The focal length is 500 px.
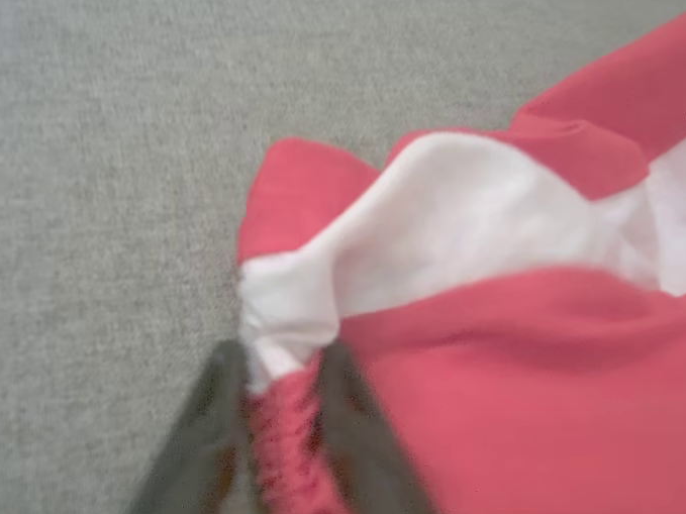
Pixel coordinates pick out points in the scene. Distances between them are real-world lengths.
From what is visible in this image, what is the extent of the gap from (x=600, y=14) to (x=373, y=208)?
0.667 ft

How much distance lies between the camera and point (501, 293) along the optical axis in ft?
0.333

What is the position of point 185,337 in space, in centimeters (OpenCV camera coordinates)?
(-3.4, 1.7, 10.2)

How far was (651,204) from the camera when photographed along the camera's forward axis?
15.6cm

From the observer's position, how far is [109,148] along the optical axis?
11.8 centimetres

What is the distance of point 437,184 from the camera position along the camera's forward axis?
0.326ft

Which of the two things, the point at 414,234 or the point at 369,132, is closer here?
the point at 414,234

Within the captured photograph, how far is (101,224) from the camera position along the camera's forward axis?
0.352 ft

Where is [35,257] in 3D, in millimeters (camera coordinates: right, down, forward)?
(-65, 0, 99)

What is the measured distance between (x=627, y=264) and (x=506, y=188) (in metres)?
0.043

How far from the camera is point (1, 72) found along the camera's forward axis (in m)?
0.119

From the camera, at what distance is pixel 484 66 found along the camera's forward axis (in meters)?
0.186

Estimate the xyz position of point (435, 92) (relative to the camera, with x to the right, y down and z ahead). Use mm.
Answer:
(29, -52, 170)

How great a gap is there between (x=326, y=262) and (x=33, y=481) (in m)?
0.067

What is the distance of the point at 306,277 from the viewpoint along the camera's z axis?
0.092m

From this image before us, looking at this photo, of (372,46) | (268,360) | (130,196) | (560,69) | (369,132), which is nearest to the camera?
(268,360)

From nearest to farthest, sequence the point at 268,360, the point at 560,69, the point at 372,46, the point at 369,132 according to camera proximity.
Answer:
the point at 268,360 < the point at 369,132 < the point at 372,46 < the point at 560,69

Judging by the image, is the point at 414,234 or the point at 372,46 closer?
the point at 414,234

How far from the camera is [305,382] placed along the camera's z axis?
0.091 m

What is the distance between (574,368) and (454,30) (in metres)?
0.136

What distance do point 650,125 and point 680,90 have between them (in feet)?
0.036

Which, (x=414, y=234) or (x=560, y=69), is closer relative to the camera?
(x=414, y=234)
